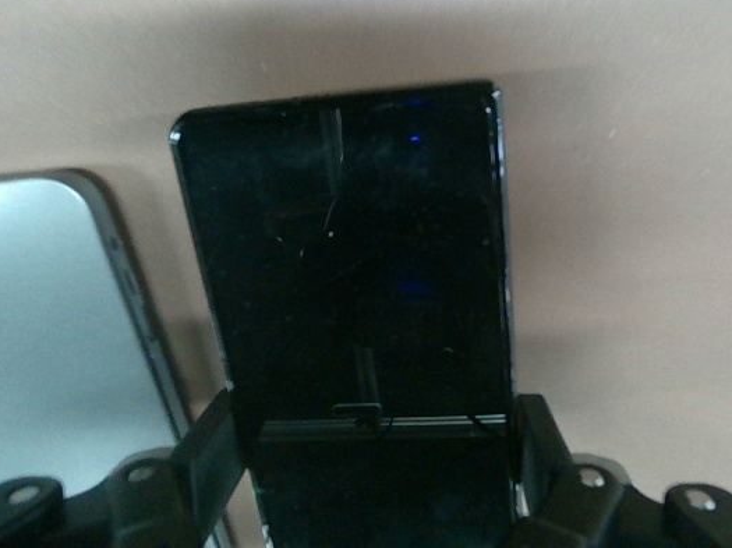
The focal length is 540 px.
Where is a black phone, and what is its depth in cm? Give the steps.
Location: (346, 212)
Edge pixels: (216, 328), (509, 313)
Span in the image = √((509 − 216)² + (328 − 313)²) = 293 px
Actual span ≈ 6.9 cm
Depth = focal length × actual span / span in the image = 540 × 6.9 / 293 = 12.7 cm
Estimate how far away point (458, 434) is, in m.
0.133
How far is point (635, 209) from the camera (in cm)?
14.9
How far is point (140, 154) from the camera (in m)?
0.143
